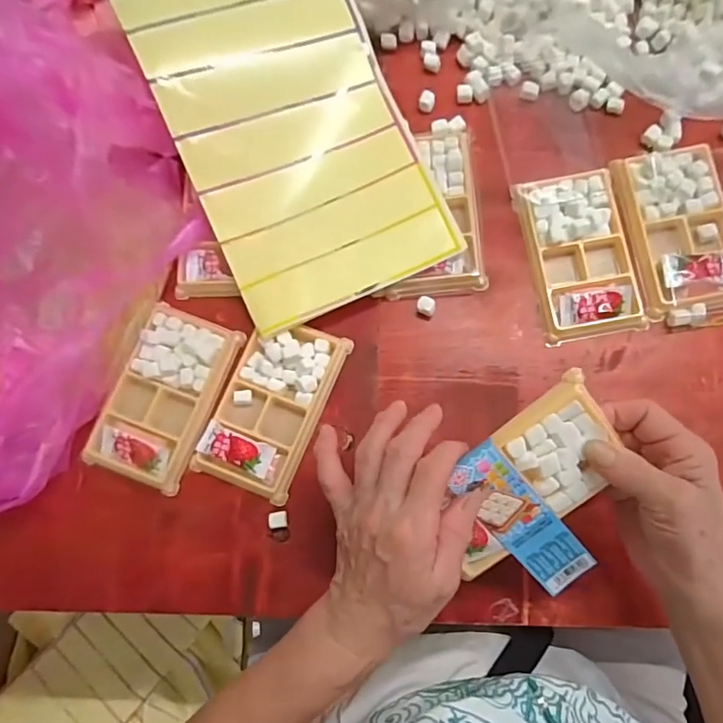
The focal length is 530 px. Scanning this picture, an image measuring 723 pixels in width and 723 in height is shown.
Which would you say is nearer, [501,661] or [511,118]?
[501,661]

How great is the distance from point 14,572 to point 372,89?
0.486m

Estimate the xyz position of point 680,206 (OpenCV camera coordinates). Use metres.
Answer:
(0.256, -0.121, 0.415)

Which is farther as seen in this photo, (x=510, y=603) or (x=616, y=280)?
(x=616, y=280)

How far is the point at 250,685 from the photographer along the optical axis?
303 millimetres

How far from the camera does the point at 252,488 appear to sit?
0.403 meters

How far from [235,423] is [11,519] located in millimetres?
191

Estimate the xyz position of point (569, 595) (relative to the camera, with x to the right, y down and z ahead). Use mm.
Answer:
(153, 172, 356)

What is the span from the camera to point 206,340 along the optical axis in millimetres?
432

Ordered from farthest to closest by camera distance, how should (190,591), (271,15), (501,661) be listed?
(271,15)
(190,591)
(501,661)

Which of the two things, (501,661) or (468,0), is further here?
(468,0)

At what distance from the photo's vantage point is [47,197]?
0.410 metres

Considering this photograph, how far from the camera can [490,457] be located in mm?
304

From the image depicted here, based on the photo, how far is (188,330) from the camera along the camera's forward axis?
0.439 m

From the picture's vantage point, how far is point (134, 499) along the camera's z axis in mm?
421

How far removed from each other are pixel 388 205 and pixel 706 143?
27.4 centimetres

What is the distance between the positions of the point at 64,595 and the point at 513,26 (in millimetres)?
609

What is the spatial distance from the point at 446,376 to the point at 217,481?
199 mm

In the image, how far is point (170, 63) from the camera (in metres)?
0.435

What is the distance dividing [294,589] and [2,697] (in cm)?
72.7

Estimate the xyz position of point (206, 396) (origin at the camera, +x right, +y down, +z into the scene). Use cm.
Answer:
(-11.9, 3.1, 42.5)

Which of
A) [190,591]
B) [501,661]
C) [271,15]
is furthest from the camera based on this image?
[271,15]

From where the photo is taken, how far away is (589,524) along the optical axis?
0.365m
